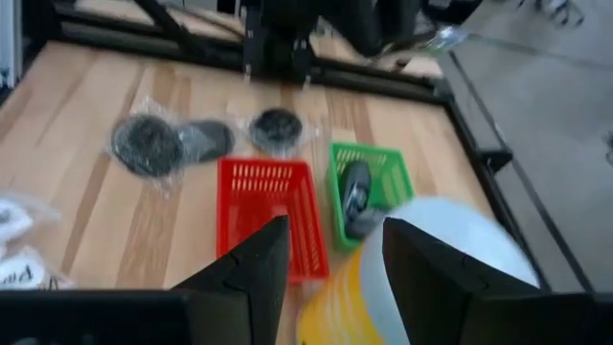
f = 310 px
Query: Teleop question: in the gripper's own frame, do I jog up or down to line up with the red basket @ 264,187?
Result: down
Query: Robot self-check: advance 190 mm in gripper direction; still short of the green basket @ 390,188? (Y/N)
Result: Y
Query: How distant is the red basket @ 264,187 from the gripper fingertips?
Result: about 315 mm
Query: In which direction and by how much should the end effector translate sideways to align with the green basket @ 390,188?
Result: 112 mm right
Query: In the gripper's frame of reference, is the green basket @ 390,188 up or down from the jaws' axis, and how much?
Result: 126 mm down
